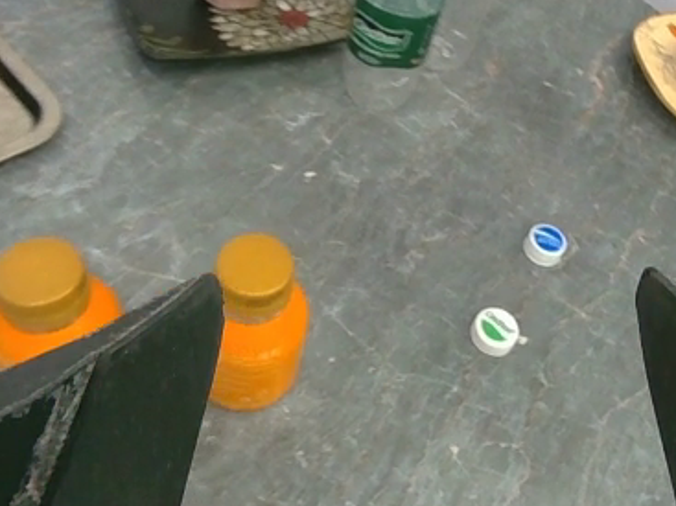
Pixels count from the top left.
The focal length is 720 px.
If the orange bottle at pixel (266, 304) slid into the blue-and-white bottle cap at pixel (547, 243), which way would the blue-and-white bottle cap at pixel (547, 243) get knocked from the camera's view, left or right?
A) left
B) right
B)
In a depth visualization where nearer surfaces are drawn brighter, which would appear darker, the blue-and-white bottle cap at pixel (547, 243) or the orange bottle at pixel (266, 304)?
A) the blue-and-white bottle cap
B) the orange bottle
A)
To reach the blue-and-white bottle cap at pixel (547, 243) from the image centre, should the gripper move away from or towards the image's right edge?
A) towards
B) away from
A)
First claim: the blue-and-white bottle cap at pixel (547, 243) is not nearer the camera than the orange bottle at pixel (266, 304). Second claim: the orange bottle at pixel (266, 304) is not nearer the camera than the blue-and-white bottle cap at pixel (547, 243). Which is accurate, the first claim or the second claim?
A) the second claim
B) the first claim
B)
